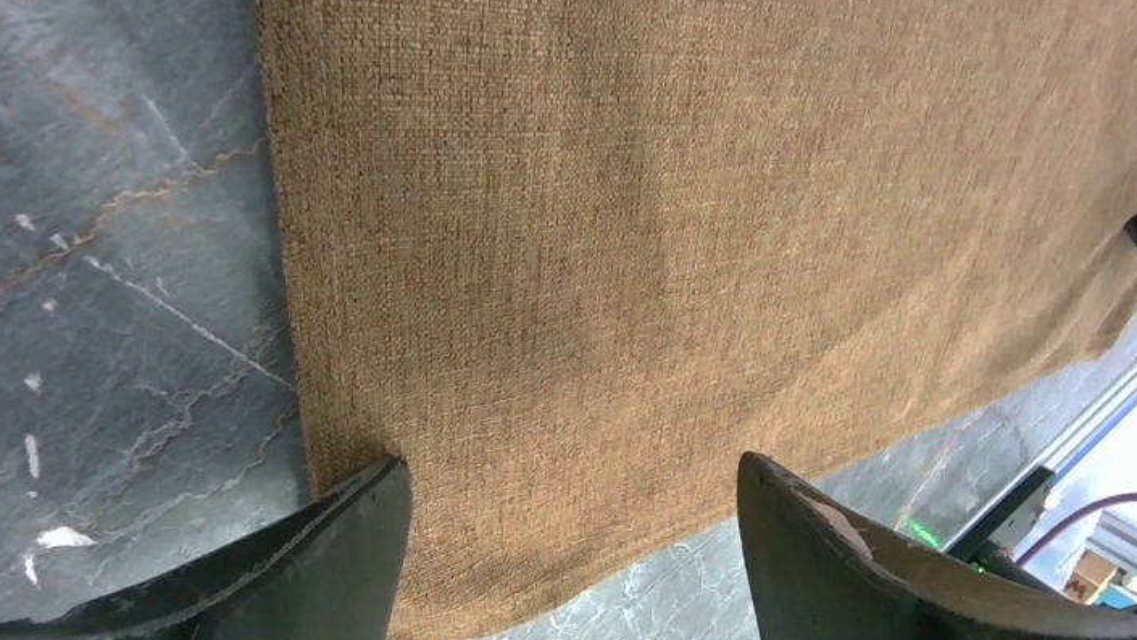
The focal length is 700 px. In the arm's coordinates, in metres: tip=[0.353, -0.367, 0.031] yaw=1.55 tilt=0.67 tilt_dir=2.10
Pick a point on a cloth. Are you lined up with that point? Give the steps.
Cloth: pixel (694, 228)
Where the gripper would land, going straight down: (525, 428)
Gap right in the picture: about 0.046 m
Gap up in the picture: about 0.039 m
Picture right, in the arm's axes = (cos(yaw), sin(yaw)) = (cos(1.55), sin(1.55)) = (0.021, 1.000)
Picture up, in the arm's axes = (-sin(yaw), cos(yaw)) = (-1.000, 0.021)
Move = gap right * picture right + gap up * picture up = 0.046 * (0.021, 1.000) + 0.039 * (-1.000, 0.021) = (-0.038, 0.047) m
New position = tip + move = (0.353, -0.367) + (-0.038, 0.047) = (0.315, -0.320) m
Distance to move = sqrt((-0.038)^2 + 0.047^2) = 0.060 m
Lined up (within 0.02 m)? 0.060 >= 0.02, so no
